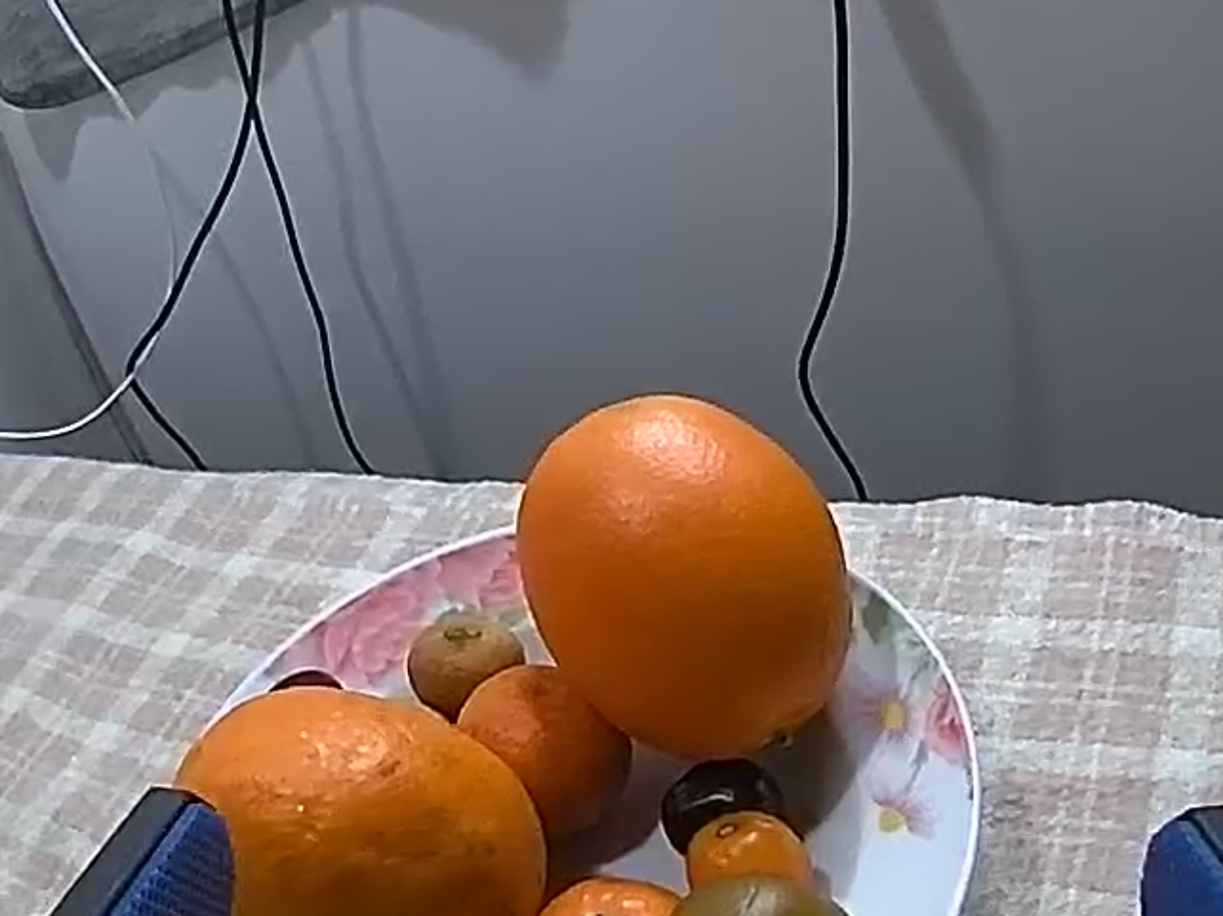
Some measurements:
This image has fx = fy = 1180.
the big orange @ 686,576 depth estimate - 22 centimeters
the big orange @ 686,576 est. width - 6 centimeters
